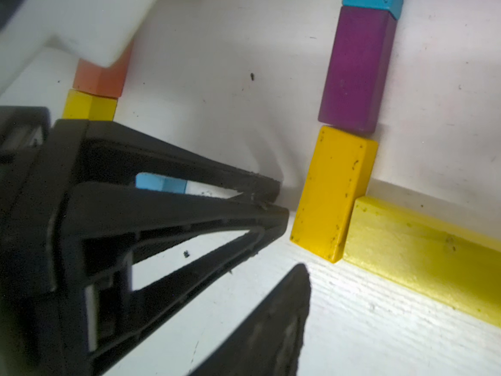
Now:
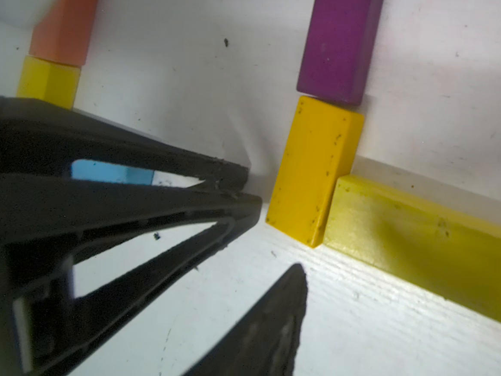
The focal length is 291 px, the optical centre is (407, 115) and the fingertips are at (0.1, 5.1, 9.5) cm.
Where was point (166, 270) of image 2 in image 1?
[205, 271]
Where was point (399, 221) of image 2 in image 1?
[411, 237]
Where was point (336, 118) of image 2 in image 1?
[353, 145]
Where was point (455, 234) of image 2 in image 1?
[461, 249]
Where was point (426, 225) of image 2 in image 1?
[435, 240]
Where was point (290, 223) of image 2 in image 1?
[312, 240]
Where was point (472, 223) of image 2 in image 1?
[476, 239]
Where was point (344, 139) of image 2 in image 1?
[361, 164]
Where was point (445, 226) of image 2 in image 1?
[452, 242]
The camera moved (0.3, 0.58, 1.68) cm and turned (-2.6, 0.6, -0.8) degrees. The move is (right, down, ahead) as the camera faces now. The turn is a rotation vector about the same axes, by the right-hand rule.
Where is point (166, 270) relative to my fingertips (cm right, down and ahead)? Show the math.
In image 1: (205, 271)
Lens distortion: small
Without the rotation = (205, 271) rotated by (2.6, -0.6, 0.8) degrees = (203, 253)
Shift in x = 203 - 166 = 37 px
Pixels from centre = 203 - 407 = -204 px
Depth = (focal length * move right - pixels from centre * move ahead) / shift = (291 * 0.3 - (-204) * 1.68) / 37 = (87.3 - (-342.72)) / 37 = 430.02 / 37 = 11.6 cm
Right of the camera: about -9.7 cm
Down from the camera: about 5.8 cm
From the fingertips = (right, down, depth) - fingertips = (-9.7, 5.8, 11.6) - (0.1, 5.1, 9.5) = (-9.8, 0.7, 2.1) cm
Between the fingers? no
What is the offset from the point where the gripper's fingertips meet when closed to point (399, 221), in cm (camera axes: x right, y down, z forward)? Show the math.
In image 1: (411, 237)
Lens distortion: small
Without the rotation = (411, 237) rotated by (2.6, -0.6, 0.8) degrees = (406, 222)
Shift in x = 406 - 399 = 7 px, too small to triangulate
Depth: about 12.1 cm
Right of the camera: about -0.3 cm
Down from the camera: about 4.1 cm
From the fingertips = (right, down, depth) - fingertips = (-0.3, 4.1, 12.1) - (0.1, 5.1, 9.5) = (-0.4, -1.0, 2.6) cm
Between the fingers? no
